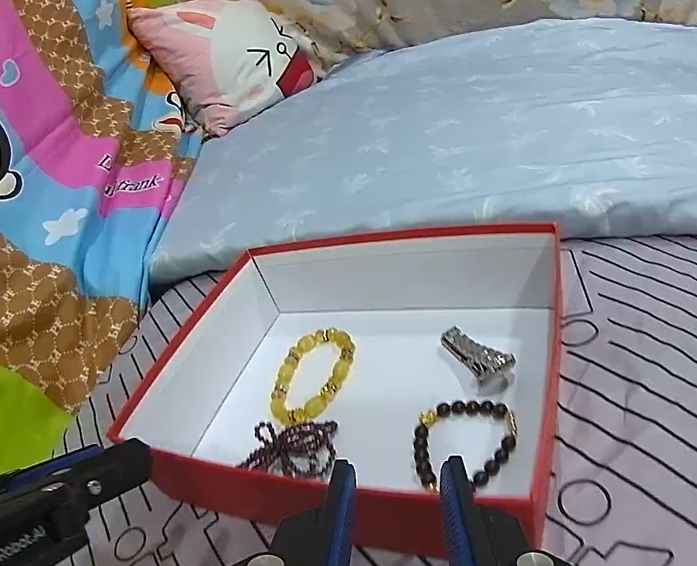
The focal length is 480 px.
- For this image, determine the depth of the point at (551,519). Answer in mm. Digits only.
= 185
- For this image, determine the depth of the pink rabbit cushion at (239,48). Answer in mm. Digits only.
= 894
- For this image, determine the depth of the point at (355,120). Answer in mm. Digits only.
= 671
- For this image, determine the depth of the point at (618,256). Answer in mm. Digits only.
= 316
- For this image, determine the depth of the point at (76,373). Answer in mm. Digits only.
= 465
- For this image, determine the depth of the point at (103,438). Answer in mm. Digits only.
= 334
